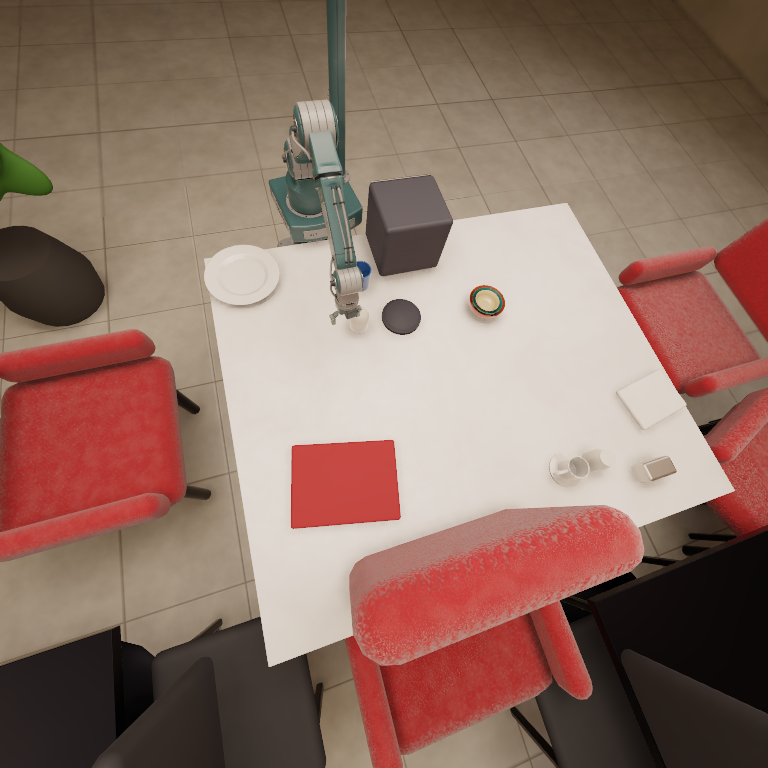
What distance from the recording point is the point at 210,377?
191.9 centimetres

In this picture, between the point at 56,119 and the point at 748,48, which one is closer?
the point at 56,119

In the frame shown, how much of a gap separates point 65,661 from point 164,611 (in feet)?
2.380

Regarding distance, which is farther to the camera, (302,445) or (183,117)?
(183,117)

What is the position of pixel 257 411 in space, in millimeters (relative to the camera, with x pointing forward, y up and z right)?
(1130, -87, -402)

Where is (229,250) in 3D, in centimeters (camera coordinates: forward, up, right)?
(130.7, 49.1, -56.8)

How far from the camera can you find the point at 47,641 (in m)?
1.462

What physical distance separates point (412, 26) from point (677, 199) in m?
2.784

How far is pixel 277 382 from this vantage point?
1170 millimetres

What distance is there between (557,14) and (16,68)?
15.603ft

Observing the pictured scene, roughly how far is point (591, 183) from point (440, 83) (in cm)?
152.3

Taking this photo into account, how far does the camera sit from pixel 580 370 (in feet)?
4.291

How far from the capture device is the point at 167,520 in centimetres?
166.1

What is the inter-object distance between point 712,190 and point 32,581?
5.034 m

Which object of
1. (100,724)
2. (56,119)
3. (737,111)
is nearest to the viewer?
(100,724)

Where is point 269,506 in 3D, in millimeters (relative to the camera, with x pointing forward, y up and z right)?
(1037, -357, -334)

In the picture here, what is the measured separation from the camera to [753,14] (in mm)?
3378

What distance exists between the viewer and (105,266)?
2.083 metres

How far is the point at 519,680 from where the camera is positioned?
1.140m

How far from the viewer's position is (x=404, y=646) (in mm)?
560

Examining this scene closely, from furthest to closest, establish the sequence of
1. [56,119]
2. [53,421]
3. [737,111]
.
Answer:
[737,111], [56,119], [53,421]

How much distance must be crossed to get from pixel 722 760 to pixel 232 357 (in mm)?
1591

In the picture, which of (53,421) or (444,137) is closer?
(53,421)
